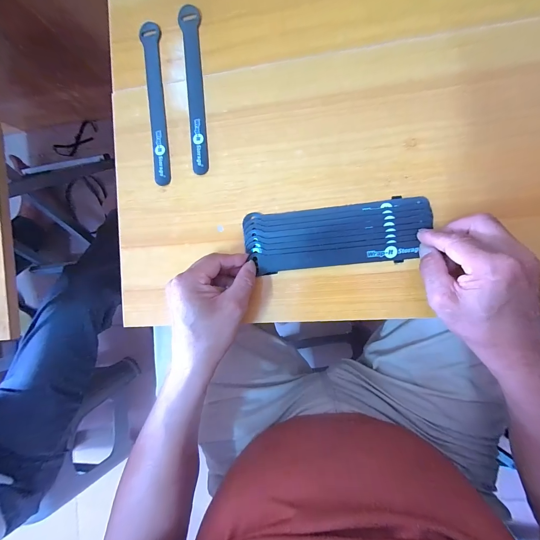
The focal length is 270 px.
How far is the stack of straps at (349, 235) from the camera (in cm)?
29.5
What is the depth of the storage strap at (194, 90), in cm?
32.3
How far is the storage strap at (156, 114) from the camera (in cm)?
32.9
